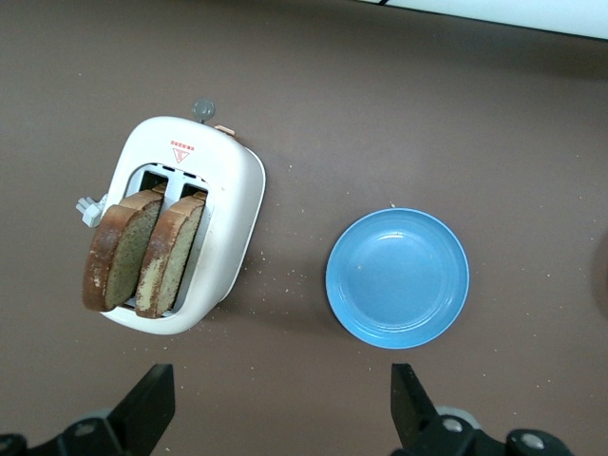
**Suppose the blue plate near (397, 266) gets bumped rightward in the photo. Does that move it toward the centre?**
no

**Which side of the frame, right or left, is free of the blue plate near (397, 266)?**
left

